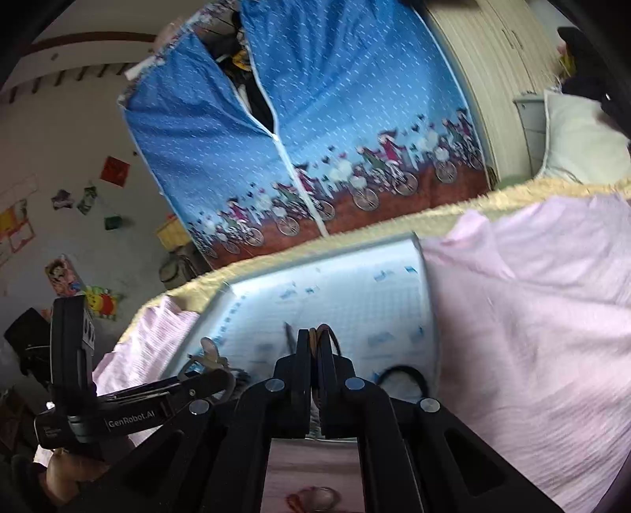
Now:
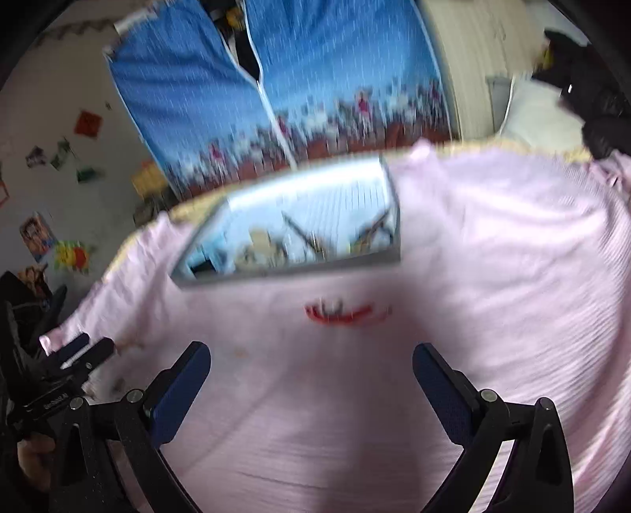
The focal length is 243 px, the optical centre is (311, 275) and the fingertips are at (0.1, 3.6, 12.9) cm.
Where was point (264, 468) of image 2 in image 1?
out of view
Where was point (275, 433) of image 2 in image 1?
out of view
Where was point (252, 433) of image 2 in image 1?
out of view
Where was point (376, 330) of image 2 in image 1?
out of view
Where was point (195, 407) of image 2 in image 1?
out of view
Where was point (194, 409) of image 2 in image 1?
out of view
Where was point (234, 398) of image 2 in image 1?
out of view
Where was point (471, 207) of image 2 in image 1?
[547, 334]
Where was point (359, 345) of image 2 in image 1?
out of view
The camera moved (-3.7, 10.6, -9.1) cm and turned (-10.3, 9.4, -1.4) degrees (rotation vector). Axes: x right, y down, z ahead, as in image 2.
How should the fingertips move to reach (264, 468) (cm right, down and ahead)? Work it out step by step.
Same point in image 1: out of view, so can't triangulate
Depth by eye: about 12.5 cm
Right of the camera: about -3.3 cm
Down from the camera: about 13.3 cm
Offset = (right, down, depth) - fingertips = (-3.3, 13.3, 12.5) - (0.1, 3.6, 12.9) = (-3.4, 9.7, -0.4) cm
Between the fingers? no
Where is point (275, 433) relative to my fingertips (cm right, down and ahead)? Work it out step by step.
Same point in image 1: out of view, so can't triangulate
Depth by eye: about 14.4 cm
Right of the camera: about -2.6 cm
Down from the camera: about 11.2 cm
Offset = (right, down, depth) - fingertips = (-2.6, 11.2, 14.4) - (0.1, 3.6, 12.9) = (-2.7, 7.6, 1.5) cm
Between the fingers? no
